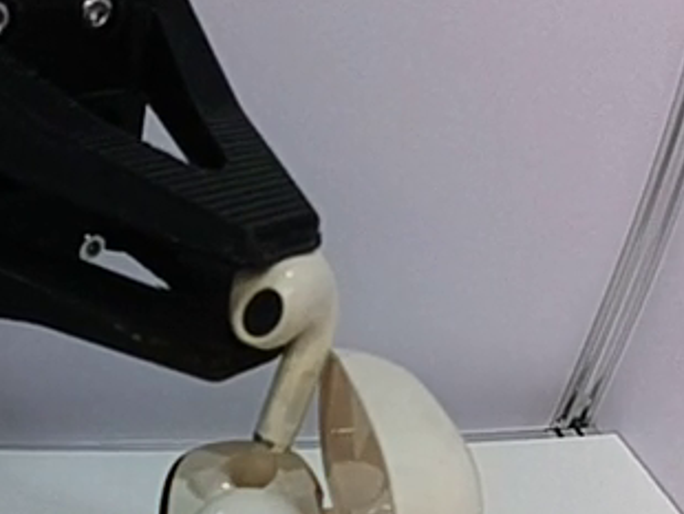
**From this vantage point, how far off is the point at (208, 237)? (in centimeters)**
about 9.3 centimeters

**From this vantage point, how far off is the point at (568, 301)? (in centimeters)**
about 77.3 centimeters

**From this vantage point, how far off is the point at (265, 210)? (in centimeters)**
about 9.7 centimeters

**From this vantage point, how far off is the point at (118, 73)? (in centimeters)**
about 13.2 centimeters

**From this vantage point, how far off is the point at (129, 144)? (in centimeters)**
about 9.8 centimeters

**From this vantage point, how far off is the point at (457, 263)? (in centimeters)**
about 70.6 centimeters

